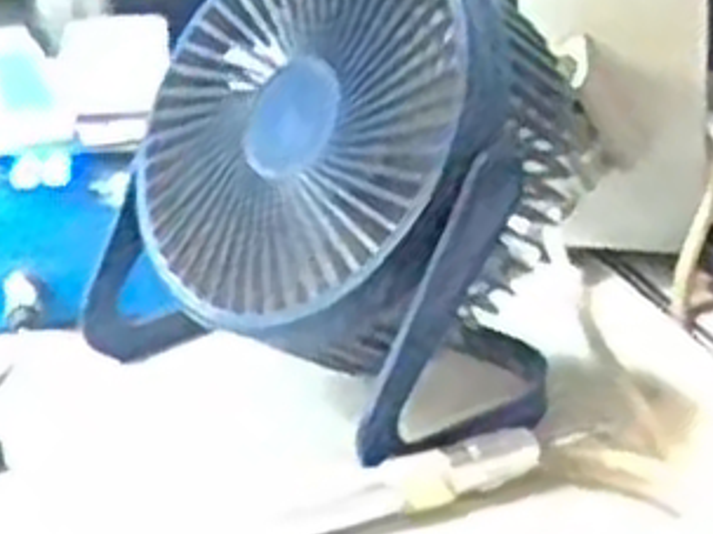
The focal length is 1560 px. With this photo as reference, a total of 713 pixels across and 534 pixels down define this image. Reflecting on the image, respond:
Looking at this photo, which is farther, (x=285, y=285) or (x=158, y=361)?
(x=158, y=361)

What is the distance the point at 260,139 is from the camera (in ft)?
1.942

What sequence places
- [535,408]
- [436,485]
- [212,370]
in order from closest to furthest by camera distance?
[436,485], [535,408], [212,370]

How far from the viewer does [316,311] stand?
56.0cm

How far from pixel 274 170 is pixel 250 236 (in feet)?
0.085

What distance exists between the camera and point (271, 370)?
64.1 centimetres

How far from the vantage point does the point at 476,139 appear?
21.32 inches

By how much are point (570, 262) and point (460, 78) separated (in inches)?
8.88

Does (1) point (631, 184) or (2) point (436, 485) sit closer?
(2) point (436, 485)

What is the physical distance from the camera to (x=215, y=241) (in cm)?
59.6

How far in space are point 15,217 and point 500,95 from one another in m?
0.253

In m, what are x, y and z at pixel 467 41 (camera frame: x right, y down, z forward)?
(0.038, -0.077, 0.542)

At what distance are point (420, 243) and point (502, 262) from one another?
0.698ft

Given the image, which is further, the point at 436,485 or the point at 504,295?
the point at 504,295

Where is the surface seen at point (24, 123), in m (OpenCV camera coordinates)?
(-0.147, -0.063, 0.703)

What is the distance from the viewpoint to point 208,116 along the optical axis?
2.008 feet

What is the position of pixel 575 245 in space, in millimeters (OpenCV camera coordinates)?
(104, -10, 741)

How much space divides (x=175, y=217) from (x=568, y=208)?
0.200 m

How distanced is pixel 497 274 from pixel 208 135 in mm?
198

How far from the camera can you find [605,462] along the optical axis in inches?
21.56

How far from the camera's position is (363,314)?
0.559 metres

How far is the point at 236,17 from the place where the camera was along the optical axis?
624 mm

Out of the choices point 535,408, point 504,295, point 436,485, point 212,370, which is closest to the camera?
point 436,485
